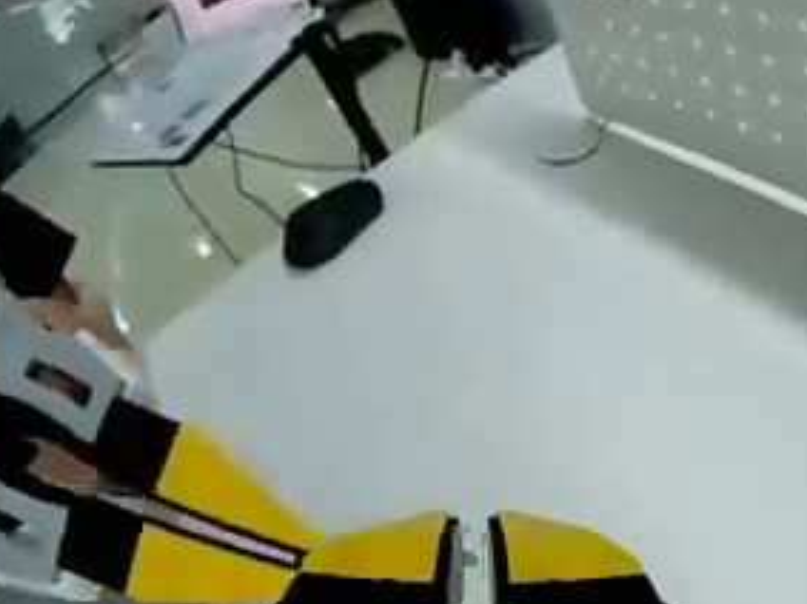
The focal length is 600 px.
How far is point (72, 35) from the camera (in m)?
4.800
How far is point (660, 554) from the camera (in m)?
0.228
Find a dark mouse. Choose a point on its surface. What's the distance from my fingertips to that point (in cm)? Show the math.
Where the fingertips would meet: at (521, 480), depth: about 12.8 cm
Dark mouse: at (332, 220), depth: about 48.8 cm
Ahead = object depth - fingertip depth = 48.8 - 12.8 = 36.0 cm
Right of the fingertips: about -12.6 cm
Down from the fingertips: about -6.7 cm
Total distance = sqrt(ahead^2 + right^2 + down^2) = sqrt(36.0^2 + (-12.6)^2 + (-6.7)^2) = 38.7 cm
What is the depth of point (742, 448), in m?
0.248
